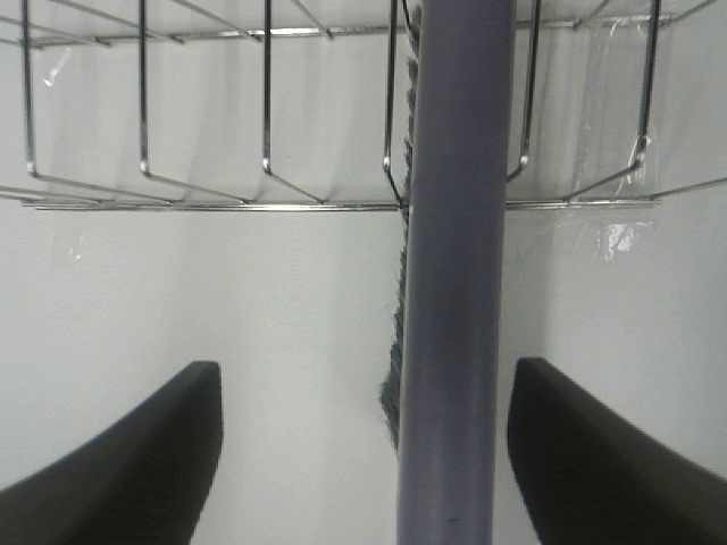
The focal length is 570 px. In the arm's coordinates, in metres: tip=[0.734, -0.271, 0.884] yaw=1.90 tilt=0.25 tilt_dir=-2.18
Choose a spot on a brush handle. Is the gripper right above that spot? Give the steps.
Brush handle: pixel (468, 34)
Where the gripper would land: (405, 265)
Gap right in the image ≈ 0.022 m
Gap up in the image ≈ 0.090 m
Image right, in the arm's axes = (cos(yaw), sin(yaw)) = (cos(1.90), sin(1.90)) = (-0.323, 0.946)
Image up, in the arm's axes = (-sin(yaw), cos(yaw)) = (-0.946, -0.323)
Move = gap right * image right + gap up * image up = 0.022 * (-0.323, 0.946) + 0.090 * (-0.946, -0.323) = (-0.092, -0.008) m
Target = tip + move = (0.734, -0.271) + (-0.092, -0.008) = (0.642, -0.279) m
Distance to move = sqrt((-0.092)^2 + (-0.008)^2) = 0.092 m
Lined up (within 0.02 m)? 0.092 >= 0.02, so no
